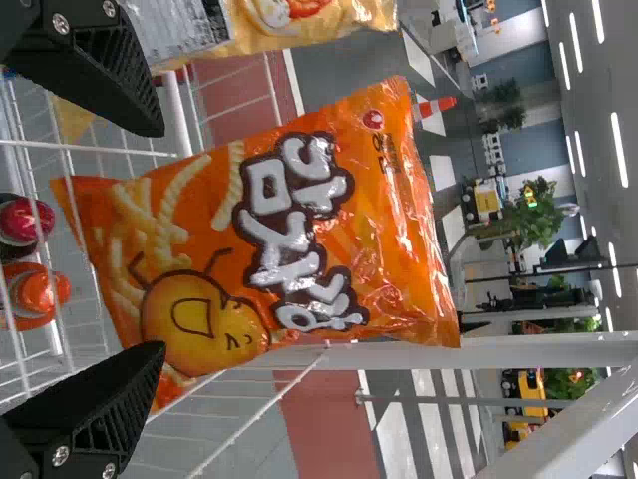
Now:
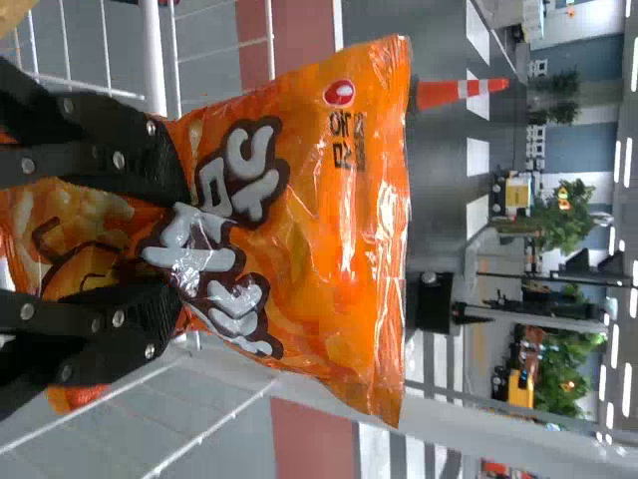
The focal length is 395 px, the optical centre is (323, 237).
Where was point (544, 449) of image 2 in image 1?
[532, 346]
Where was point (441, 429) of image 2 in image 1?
[458, 354]
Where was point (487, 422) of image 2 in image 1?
[490, 341]
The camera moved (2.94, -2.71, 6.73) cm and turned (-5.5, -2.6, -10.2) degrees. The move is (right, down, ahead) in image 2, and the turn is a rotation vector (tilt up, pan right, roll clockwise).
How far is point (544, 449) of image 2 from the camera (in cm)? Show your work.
Same point in image 1: (532, 346)
Lens distortion: small
With the camera's turn undone = (532, 346) rotated by (5.5, 2.6, 10.2) degrees = (530, 345)
Disparity in y = 345 - 449 = -104 px
Pixels from centre = 345 - 237 = 108 px
Depth = (focal length · move down - pixels from centre · move ahead) / disparity = (395 · (-2.71) - 108 · 6.73) / (-104) = (-1070.45 - 726.84) / (-104) = -1797.29 / (-104) = 17.3 cm
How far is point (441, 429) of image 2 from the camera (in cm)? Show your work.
Same point in image 1: (458, 354)
Lens distortion: small
With the camera's turn undone = (458, 354) rotated by (5.5, 2.6, 10.2) degrees = (455, 339)
Disparity in y = 339 - 429 = -90 px
Pixels from centre = 339 - 237 = 102 px
Depth = (focal length · move down - pixels from centre · move ahead) / disparity = (395 · (-2.71) - 102 · 6.73) / (-90) = (-1070.45 - 686.46) / (-90) = -1756.91 / (-90) = 19.5 cm
